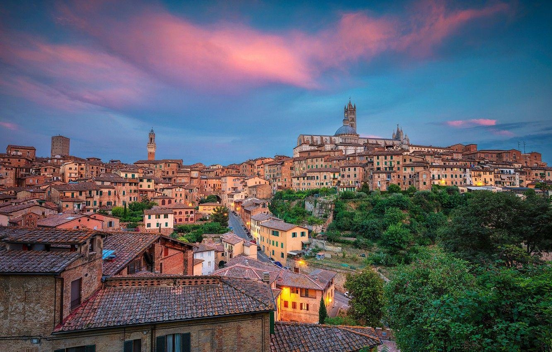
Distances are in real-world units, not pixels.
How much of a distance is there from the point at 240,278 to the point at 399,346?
9.35 meters

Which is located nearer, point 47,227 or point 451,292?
point 451,292

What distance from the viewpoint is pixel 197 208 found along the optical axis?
65125mm

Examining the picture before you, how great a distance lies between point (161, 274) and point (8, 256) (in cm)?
507

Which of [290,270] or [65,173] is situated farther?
[65,173]

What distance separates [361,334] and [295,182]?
213ft

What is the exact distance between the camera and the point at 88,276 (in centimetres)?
854

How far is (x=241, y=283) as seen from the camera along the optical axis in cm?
1050

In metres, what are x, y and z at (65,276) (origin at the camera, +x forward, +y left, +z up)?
(7.55, 6.22, -2.96)

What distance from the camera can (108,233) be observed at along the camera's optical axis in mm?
11641

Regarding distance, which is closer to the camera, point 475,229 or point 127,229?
point 475,229

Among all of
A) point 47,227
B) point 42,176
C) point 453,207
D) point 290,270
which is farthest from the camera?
point 42,176

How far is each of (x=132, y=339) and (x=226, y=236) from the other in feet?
127

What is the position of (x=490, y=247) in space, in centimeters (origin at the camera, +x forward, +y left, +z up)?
(2886, -2424, -808)

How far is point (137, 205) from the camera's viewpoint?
56469 millimetres

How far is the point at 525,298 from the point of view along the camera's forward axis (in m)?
6.98

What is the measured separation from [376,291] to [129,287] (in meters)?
23.9

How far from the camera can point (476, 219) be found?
30203 millimetres

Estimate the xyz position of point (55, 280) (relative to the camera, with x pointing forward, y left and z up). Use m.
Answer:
(7.43, 6.42, -3.03)

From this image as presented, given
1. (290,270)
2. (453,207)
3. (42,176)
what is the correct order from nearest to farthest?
1. (290,270)
2. (453,207)
3. (42,176)

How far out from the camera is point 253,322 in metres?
8.92

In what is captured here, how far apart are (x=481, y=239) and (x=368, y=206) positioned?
26.4 m

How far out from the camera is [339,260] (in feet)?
138
